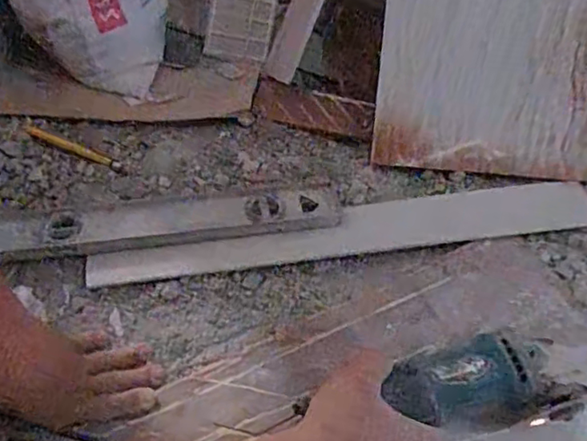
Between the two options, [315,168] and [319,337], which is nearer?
[319,337]

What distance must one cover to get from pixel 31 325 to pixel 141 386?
13.1cm

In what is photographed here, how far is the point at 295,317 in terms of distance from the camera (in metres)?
0.617

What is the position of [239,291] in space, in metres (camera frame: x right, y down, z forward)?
(-0.058, 0.076, 0.629)

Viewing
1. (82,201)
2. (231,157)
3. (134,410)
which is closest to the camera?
(134,410)

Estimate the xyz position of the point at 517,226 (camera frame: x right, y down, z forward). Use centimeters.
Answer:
(26.5, 0.7, 71.6)

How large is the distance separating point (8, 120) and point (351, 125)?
44.2cm

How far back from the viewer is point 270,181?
719 millimetres

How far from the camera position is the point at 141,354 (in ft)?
1.876

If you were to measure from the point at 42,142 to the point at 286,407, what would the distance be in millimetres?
442

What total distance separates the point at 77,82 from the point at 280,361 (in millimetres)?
448

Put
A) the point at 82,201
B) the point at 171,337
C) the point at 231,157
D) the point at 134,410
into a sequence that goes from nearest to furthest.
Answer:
the point at 134,410, the point at 171,337, the point at 82,201, the point at 231,157

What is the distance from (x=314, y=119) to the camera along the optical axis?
2.594 ft

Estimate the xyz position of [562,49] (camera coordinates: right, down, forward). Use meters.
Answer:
(0.344, -0.219, 0.777)

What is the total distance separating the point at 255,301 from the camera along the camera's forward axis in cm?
62.6

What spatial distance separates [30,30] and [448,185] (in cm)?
54.9

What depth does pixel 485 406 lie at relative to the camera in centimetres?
48.5

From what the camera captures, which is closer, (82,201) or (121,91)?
(82,201)

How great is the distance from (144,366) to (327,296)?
0.203 metres

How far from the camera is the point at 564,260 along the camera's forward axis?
699 millimetres

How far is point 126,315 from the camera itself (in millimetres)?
596

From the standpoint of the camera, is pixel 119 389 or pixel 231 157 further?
pixel 231 157

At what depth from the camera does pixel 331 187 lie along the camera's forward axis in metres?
0.727
